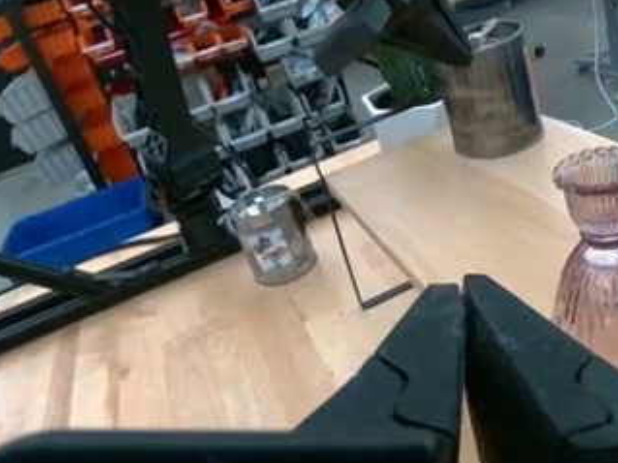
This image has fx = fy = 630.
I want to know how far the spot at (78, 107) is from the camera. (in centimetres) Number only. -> 272.1
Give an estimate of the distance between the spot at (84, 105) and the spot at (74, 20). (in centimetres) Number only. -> 35.4
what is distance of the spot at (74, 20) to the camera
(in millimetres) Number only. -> 2520
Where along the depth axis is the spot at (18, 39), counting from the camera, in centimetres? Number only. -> 258.7
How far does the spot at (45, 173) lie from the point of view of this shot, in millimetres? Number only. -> 2896
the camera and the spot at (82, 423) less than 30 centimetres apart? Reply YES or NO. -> NO
